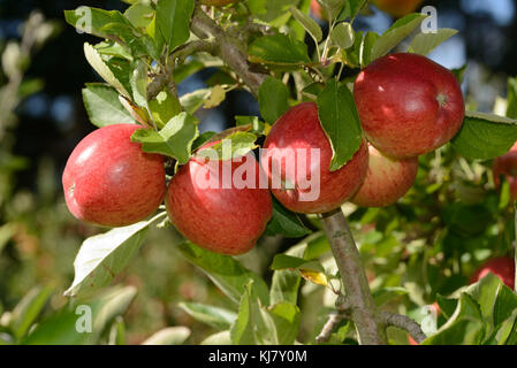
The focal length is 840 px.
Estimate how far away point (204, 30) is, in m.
0.610
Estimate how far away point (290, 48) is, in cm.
57.3
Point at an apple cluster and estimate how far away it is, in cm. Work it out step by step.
Pixel: (245, 213)
Edges: (73, 213), (463, 113)
Span in pixels = sqrt((463 - 73)**2 + (213 - 113)**2) = 403 px
Actual span ~ 26.9 cm
Distance = focal length * actual span / span in pixels = 840 * 26.9 / 403 = 56.1 cm
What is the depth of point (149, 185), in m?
0.563
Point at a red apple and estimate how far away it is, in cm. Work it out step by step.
Pixel: (306, 165)
Edges: (278, 120), (339, 206)
Span in pixels = sqrt((339 - 278)**2 + (206 - 120)**2) = 105 px
Actual span ~ 7.0 cm
Distance = focal length * actual span / span in pixels = 840 * 7.0 / 105 = 56.0 cm
